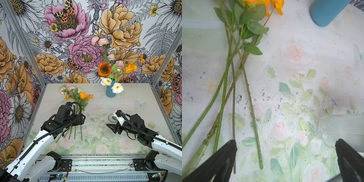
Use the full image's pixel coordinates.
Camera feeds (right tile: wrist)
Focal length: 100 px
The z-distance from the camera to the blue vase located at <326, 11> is 35.5cm.
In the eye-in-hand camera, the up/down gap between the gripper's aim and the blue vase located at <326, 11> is 15.1cm up.
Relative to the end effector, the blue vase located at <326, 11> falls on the right.
